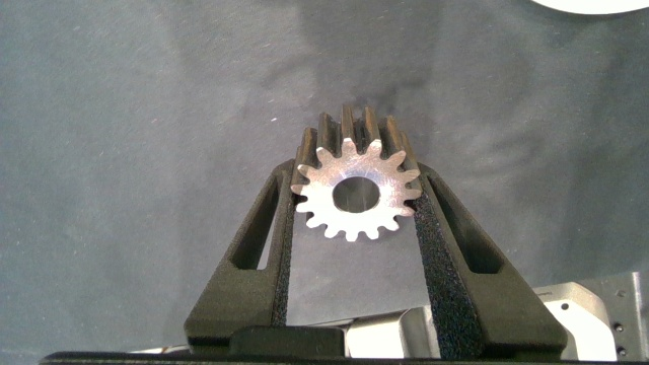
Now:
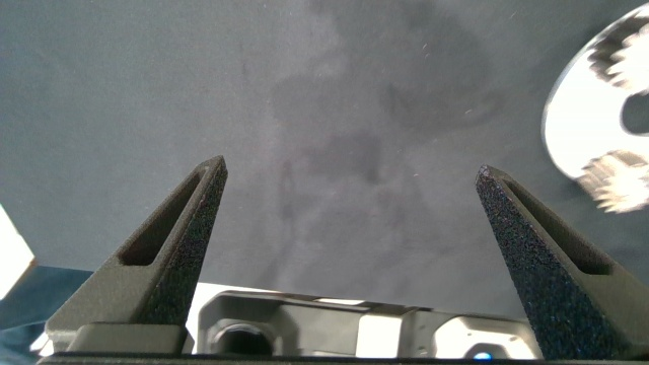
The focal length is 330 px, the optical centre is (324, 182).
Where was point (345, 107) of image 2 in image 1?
[85, 44]
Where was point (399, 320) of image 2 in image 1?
[395, 323]
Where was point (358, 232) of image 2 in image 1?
hidden
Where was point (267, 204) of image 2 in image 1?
[102, 239]
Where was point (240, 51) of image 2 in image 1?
out of view
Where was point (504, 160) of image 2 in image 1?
[411, 35]
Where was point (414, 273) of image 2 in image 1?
[365, 268]
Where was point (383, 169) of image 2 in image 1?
[219, 130]
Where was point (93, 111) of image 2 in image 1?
out of view
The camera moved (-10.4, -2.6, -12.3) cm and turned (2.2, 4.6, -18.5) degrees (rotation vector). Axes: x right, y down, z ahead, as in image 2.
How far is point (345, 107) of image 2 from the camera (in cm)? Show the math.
Match in image 1: (85, 44)
Lens distortion: small
With the camera's turn undone = (85, 44) rotated by (-2.2, -4.6, 18.5) degrees = (106, -24)
Disparity in x = 106 - 345 = -239 px
Pixels from centre = 106 - 324 = -218 px
Depth = (focal length · move right - pixels from centre · move ahead) / disparity = (330 · (-10.4) - (-218) · (-12.3)) / (-239) = (-3432 - 2681.4) / (-239) = -6113.4 / (-239) = 25.6 cm
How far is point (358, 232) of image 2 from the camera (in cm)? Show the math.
Match in image 1: hidden, so can't triangulate
Depth ≈ 32.0 cm
